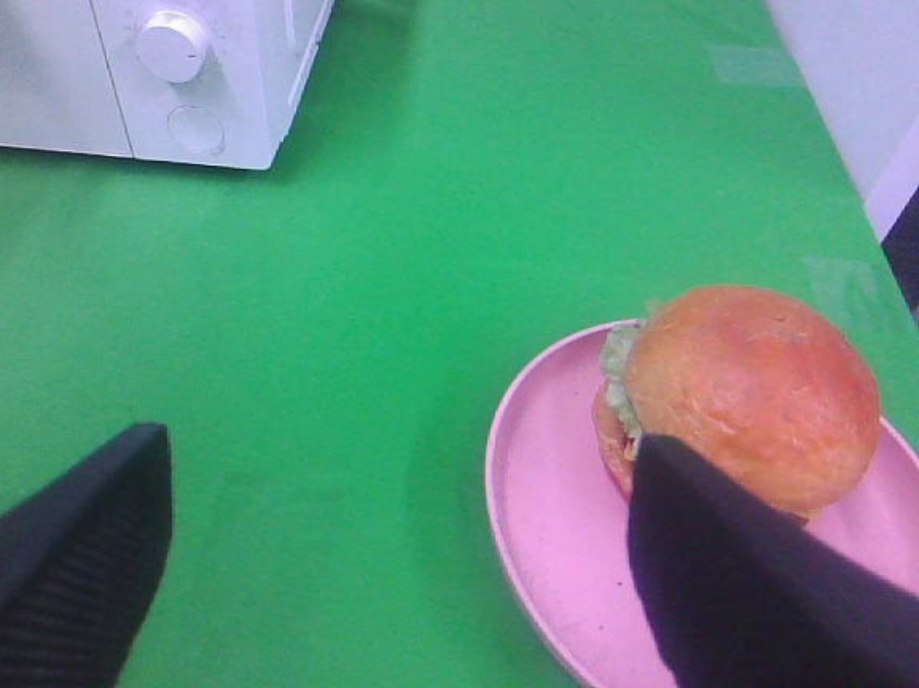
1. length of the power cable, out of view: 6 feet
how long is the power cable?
6 feet
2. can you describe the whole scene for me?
a burger with a shiny bun and some lettuce sits on a pink plate at the lower right, on a green surface. two dark gripper fingers reach in from the bottom, one of them overlapping the plate. at the top left there's part of a white box-shaped appliance with a round knob.
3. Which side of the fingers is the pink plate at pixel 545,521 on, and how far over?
To line the gripper up with the pink plate at pixel 545,521, it needs to move 2.6 inches right.
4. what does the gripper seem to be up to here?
it looks like it's picking up a burger from a plate or setting it down there.
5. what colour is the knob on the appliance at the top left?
the knob is white.
